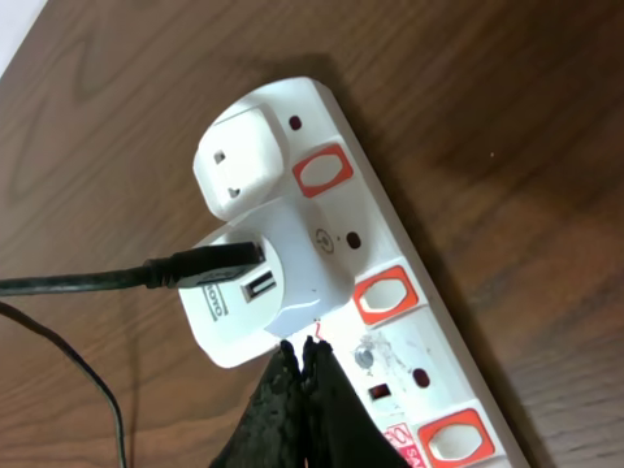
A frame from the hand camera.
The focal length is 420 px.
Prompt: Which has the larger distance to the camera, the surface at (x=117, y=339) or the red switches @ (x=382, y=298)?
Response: surface at (x=117, y=339)

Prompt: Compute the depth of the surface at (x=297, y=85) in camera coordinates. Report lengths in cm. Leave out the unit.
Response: 17.6

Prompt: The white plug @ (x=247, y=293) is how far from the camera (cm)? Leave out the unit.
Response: 14.5

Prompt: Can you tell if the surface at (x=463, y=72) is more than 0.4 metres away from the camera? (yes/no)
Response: no

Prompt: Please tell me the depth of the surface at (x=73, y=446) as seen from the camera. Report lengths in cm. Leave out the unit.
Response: 31.5

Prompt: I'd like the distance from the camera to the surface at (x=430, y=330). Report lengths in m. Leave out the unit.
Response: 0.152

